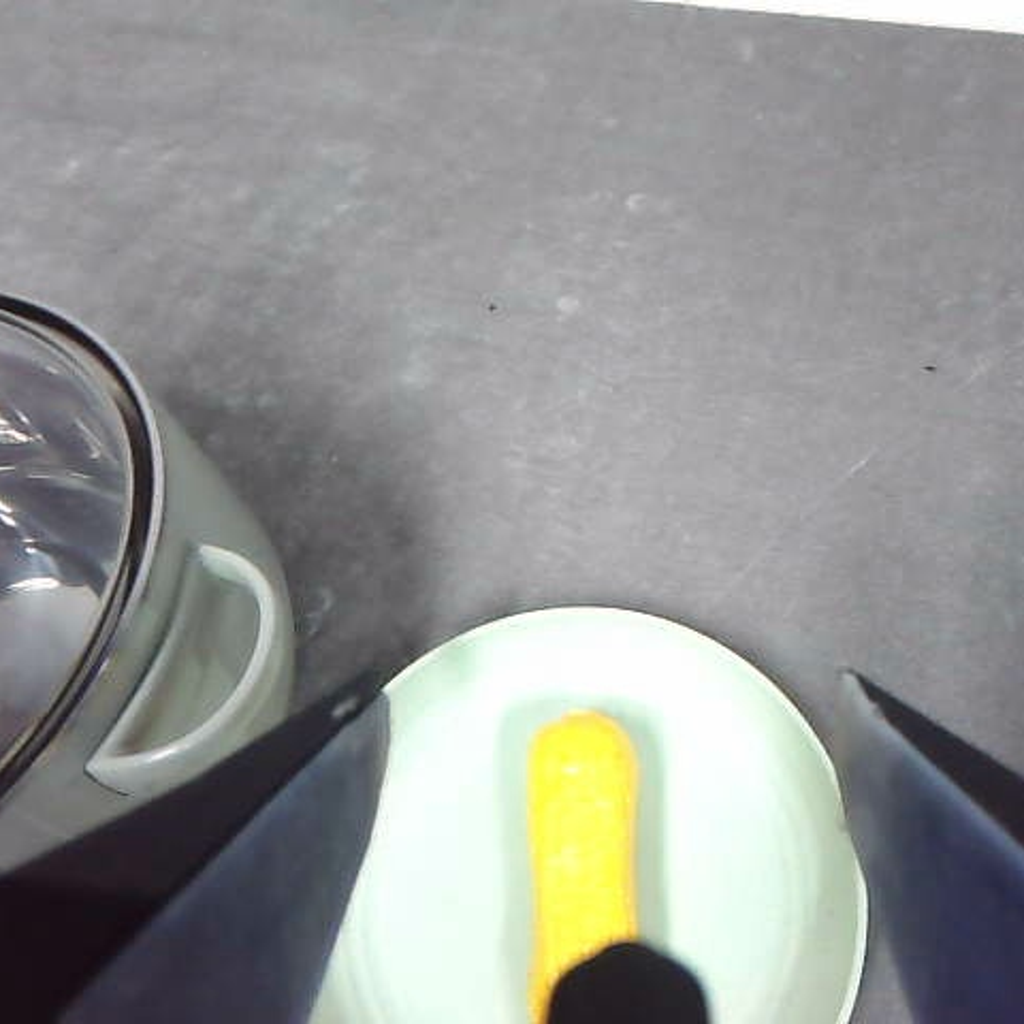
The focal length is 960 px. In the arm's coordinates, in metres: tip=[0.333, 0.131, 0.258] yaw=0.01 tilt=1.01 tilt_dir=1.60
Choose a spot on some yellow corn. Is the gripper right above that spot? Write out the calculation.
Yellow corn: pixel (583, 762)
Spot straight below the gripper: (622, 1008)
Gap right in the image ≈ -0.014 m
Gap up in the image ≈ 0.069 m
Image right, in the arm's axes = (cos(yaw), sin(yaw)) = (cos(0.01), sin(0.01)) = (1.000, 0.010)
Image up, in the arm's axes = (-sin(yaw), cos(yaw)) = (-0.010, 1.000)
Move = gap right * image right + gap up * image up = -0.014 * (1.000, 0.010) + 0.069 * (-0.010, 1.000) = (-0.015, 0.069) m
Target = tip + move = (0.333, 0.131) + (-0.015, 0.069) = (0.318, 0.200) m
Distance to move = sqrt((-0.015)^2 + 0.069^2) = 0.071 m
Lined up (within 0.02 m)? 0.071 >= 0.02, so no
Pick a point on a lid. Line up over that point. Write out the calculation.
Lid: pixel (24, 474)
Spot straight below the gripper: (622, 1008)
Gap right in the image ≈ -0.233 m
Gap up in the image ≈ 0.173 m
Image right, in the arm's axes = (cos(yaw), sin(yaw)) = (cos(0.01), sin(0.01)) = (1.000, 0.010)
Image up, in the arm's axes = (-sin(yaw), cos(yaw)) = (-0.010, 1.000)
Move = gap right * image right + gap up * image up = -0.233 * (1.000, 0.010) + 0.173 * (-0.010, 1.000) = (-0.235, 0.171) m
Target = tip + move = (0.333, 0.131) + (-0.235, 0.171) = (0.098, 0.302) m
Distance to move = sqrt((-0.235)^2 + 0.171^2) = 0.291 m
Lined up already (within 0.02 m)? 0.291 >= 0.02, so no
